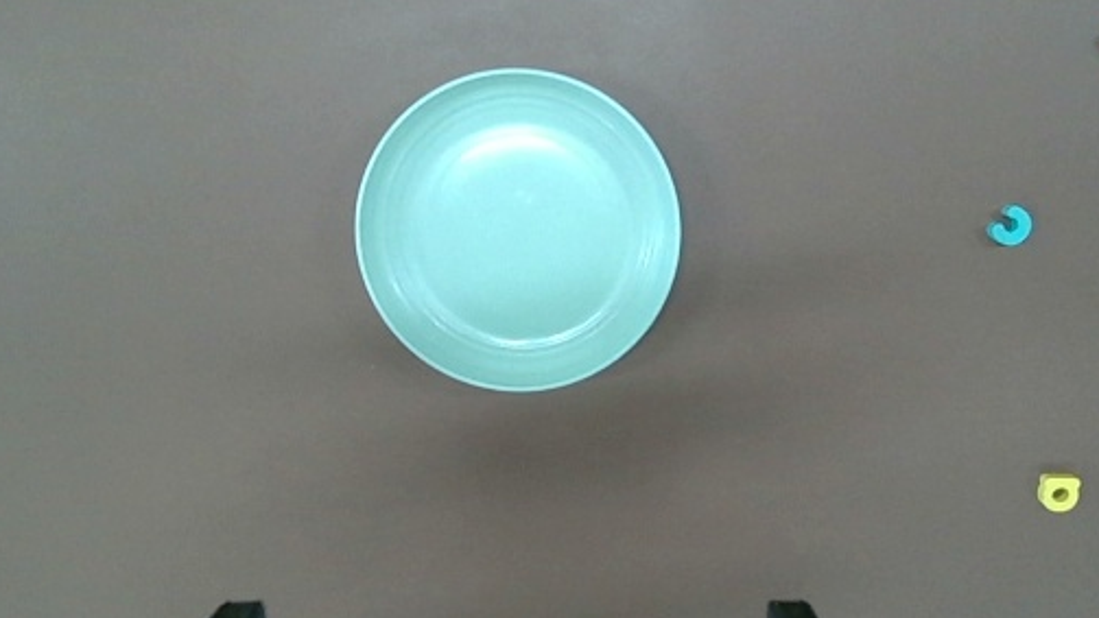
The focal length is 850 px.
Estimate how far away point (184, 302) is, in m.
0.549
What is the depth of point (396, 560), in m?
0.583
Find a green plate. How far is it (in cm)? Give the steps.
Location: (518, 230)
Endpoints: (355, 231), (682, 231)
Size in pixels = 682 - 355 = 327 px
Physical size ~ 20.0 cm
Distance from the camera = focal length * physical size / size in pixels = 850 * 20.0 / 327 = 52.0 cm
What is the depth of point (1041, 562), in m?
0.583
